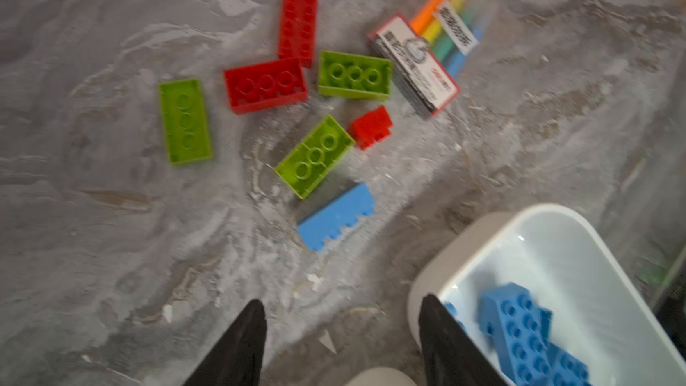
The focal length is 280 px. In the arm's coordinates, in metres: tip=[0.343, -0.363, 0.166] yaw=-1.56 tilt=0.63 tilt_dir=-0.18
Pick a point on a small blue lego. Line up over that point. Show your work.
Small blue lego: pixel (324, 224)
Where the gripper would land: (317, 250)
Offset right in the picture ≈ 0.004 m
Offset up in the picture ≈ 0.019 m
Picture right, in the arm's axes = (cos(yaw), sin(yaw)) = (cos(-1.56), sin(-1.56)) = (0.011, -1.000)
Picture up, in the arm's axes = (-sin(yaw), cos(yaw)) = (1.000, 0.011)
Move = offset right × picture right + offset up × picture up = 0.004 × (0.011, -1.000) + 0.019 × (1.000, 0.011) = (0.019, -0.004) m
New position = tip + move = (0.343, -0.363) + (0.019, -0.004) = (0.362, -0.367) m
Distance to move = √(0.019² + (-0.004)²) = 0.019 m
Lined up to begin with (within 0.02 m)? 0.019 < 0.02, so yes
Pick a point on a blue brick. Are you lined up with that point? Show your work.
Blue brick: pixel (510, 316)
Where the gripper would land: (317, 250)
Offset right in the picture ≈ 0.156 m
Offset up in the picture ≈ -0.053 m
Picture right, in the arm's axes = (cos(yaw), sin(yaw)) = (cos(-1.56), sin(-1.56)) = (0.011, -1.000)
Picture up, in the arm's axes = (-sin(yaw), cos(yaw)) = (1.000, 0.011)
Move = offset right × picture right + offset up × picture up = 0.156 × (0.011, -1.000) + (-0.053) × (1.000, 0.011) = (-0.051, -0.157) m
New position = tip + move = (0.343, -0.363) + (-0.051, -0.157) = (0.292, -0.520) m
Distance to move = √((-0.051)² + (-0.157)²) = 0.165 m
Lined up (within 0.02 m)? 0.165 ≥ 0.02, so no
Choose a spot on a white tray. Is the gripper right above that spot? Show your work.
White tray: pixel (540, 248)
Where the gripper would land: (317, 250)
Offset right in the picture ≈ 0.210 m
Offset up in the picture ≈ -0.007 m
Picture right, in the arm's axes = (cos(yaw), sin(yaw)) = (cos(-1.56), sin(-1.56)) = (0.011, -1.000)
Picture up, in the arm's axes = (-sin(yaw), cos(yaw)) = (1.000, 0.011)
Move = offset right × picture right + offset up × picture up = 0.210 × (0.011, -1.000) + (-0.007) × (1.000, 0.011) = (-0.005, -0.210) m
New position = tip + move = (0.343, -0.363) + (-0.005, -0.210) = (0.338, -0.573) m
Distance to move = √((-0.005)² + (-0.210)²) = 0.210 m
Lined up (within 0.02 m)? 0.210 ≥ 0.02, so no
